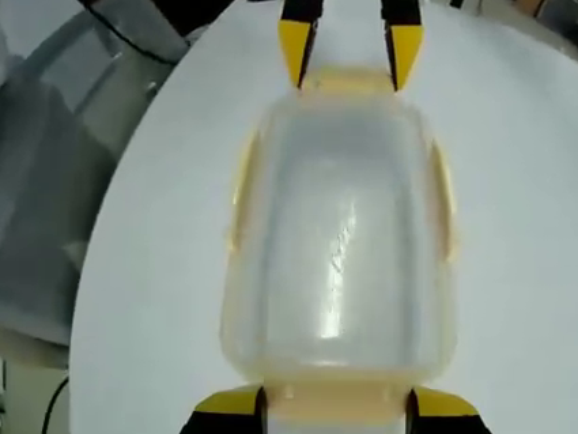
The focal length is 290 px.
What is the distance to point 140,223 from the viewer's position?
238 mm

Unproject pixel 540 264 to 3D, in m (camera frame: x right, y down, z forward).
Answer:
(0.218, 0.033, 0.179)

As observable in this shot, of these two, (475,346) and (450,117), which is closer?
(475,346)

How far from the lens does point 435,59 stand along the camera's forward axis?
0.32 metres

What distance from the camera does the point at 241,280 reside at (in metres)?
0.21

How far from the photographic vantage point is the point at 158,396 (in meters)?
0.17

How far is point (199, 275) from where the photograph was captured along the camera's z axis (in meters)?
0.21

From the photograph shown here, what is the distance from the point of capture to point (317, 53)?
12.95 inches

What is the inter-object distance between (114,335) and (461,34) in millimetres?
633

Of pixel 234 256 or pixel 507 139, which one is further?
pixel 507 139

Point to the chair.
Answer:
(22,218)

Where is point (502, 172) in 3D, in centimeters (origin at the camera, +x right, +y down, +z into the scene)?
(20.5, -5.3, 22.5)

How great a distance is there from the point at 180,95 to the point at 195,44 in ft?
0.50

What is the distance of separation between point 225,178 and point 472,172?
0.734ft

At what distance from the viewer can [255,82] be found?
1.017 ft

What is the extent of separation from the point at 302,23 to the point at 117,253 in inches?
9.19

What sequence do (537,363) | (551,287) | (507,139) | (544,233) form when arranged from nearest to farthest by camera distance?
(537,363) → (551,287) → (544,233) → (507,139)

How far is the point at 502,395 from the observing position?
0.450 feet
